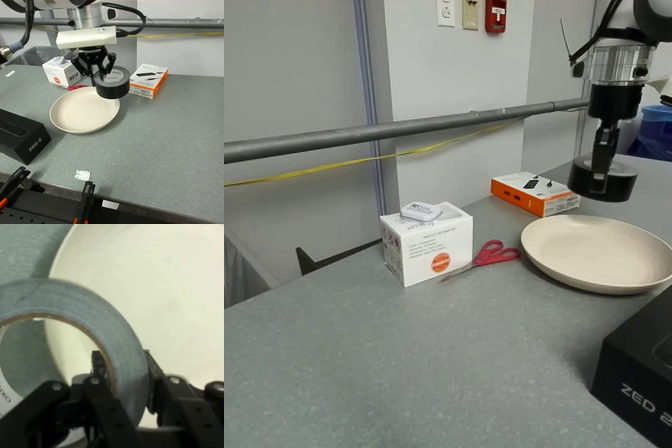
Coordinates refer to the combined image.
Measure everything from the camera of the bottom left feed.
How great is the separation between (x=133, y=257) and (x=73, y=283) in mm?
141

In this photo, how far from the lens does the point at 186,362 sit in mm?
304

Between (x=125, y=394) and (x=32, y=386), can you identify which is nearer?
(x=125, y=394)

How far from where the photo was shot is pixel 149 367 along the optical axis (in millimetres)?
151

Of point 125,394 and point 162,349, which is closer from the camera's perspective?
point 125,394

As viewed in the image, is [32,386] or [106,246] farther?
[32,386]

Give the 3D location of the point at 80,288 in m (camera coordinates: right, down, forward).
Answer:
(-0.017, -0.025, 0.137)

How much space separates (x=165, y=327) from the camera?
0.288m

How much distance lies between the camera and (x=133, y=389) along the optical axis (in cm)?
14.5

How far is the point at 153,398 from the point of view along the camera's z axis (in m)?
0.148

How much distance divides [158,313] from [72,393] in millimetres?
180

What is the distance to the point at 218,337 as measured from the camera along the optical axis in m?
0.298

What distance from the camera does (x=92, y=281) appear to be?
0.263 metres

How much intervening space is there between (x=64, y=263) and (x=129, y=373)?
0.135 meters

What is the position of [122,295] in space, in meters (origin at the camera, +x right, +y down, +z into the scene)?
(0.010, -0.042, 0.272)

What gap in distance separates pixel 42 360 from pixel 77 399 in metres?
0.185

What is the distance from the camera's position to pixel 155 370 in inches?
5.79
